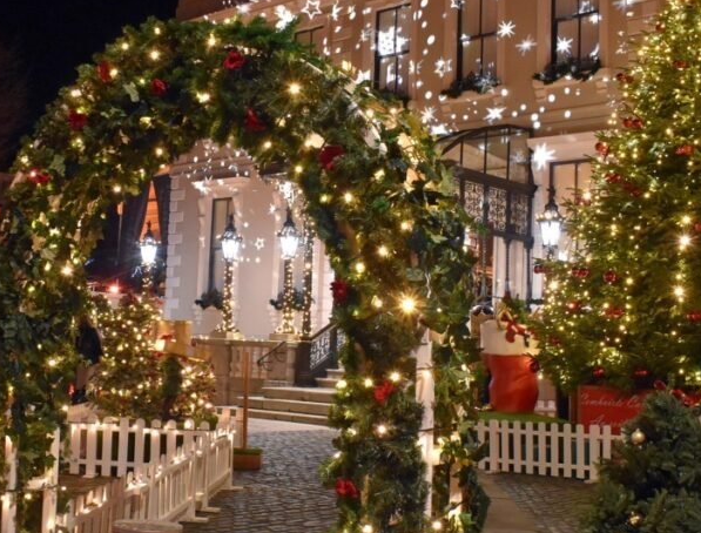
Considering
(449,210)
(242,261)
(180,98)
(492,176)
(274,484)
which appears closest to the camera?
(449,210)

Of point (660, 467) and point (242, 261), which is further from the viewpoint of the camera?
point (242, 261)

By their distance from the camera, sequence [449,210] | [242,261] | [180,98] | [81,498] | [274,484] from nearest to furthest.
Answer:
[449,210] → [180,98] → [81,498] → [274,484] → [242,261]

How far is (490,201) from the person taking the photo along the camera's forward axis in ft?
67.8

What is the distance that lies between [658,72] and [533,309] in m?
6.83

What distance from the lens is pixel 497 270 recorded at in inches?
845

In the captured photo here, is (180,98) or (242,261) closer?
(180,98)

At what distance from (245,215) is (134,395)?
1505 cm

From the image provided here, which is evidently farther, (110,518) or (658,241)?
(658,241)

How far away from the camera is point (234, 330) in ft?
80.3

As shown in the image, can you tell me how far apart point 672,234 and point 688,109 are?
183cm

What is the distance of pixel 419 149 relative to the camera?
470 cm

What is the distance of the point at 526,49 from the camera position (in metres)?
21.6

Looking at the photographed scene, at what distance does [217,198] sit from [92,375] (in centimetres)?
1342

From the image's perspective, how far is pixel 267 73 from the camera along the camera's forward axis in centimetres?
505

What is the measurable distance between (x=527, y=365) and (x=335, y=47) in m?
11.9

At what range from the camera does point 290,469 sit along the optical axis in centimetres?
1333

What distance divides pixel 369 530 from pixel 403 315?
3.05 ft

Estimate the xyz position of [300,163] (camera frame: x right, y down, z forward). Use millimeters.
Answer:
(-235, -479, 4877)

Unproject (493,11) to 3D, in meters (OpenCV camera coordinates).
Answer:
(3.07, -5.47, 22.39)

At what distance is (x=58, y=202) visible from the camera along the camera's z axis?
19.7 feet

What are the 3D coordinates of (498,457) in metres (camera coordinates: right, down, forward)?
(1.93, 2.49, 13.74)

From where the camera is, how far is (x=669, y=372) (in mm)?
13688
